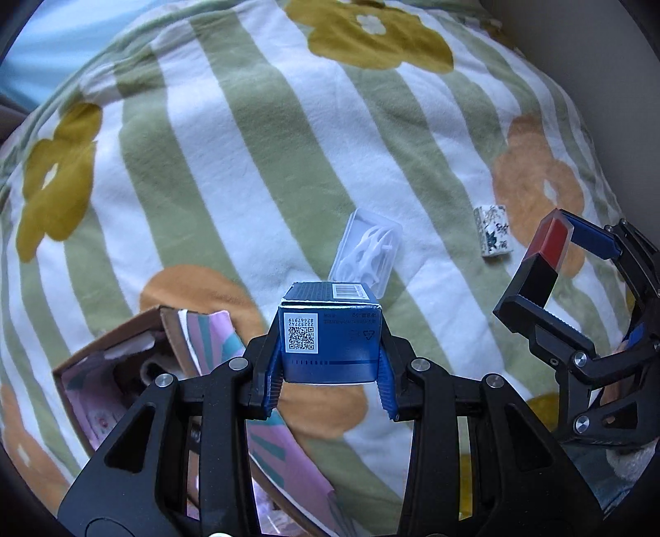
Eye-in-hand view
From the lens, the small blue box seen at [328, 337] is about 8.6cm away.
Measured from the camera, the small patterned white box seen at [493, 238] is 27.3cm away.
Along the optical axis, the spot at pixel [400, 268] is offset behind the spot at pixel [517, 295] by 16.2cm.
The nearer to the camera, of the spot at pixel [299, 231] and the spot at pixel [429, 52], is the spot at pixel [299, 231].
